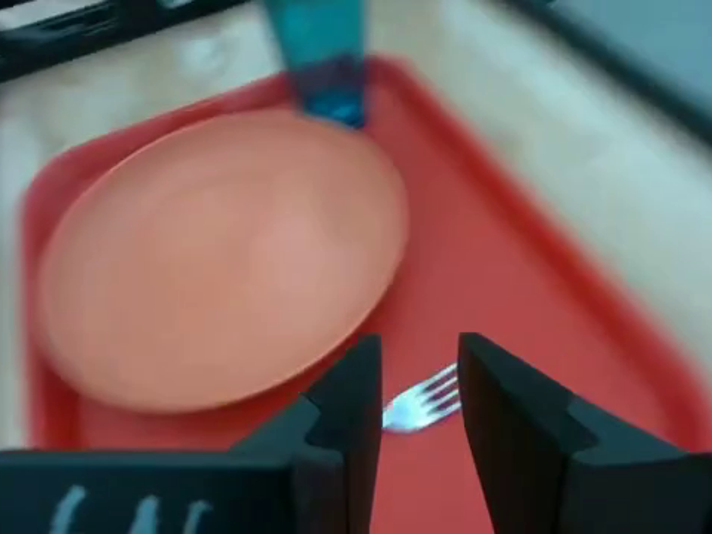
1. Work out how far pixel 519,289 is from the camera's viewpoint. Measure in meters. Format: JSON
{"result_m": 0.310}
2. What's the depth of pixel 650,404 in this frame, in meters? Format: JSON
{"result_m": 0.257}
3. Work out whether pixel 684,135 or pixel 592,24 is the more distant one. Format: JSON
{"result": "pixel 592,24"}
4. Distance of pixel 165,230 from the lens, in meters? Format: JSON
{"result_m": 0.365}
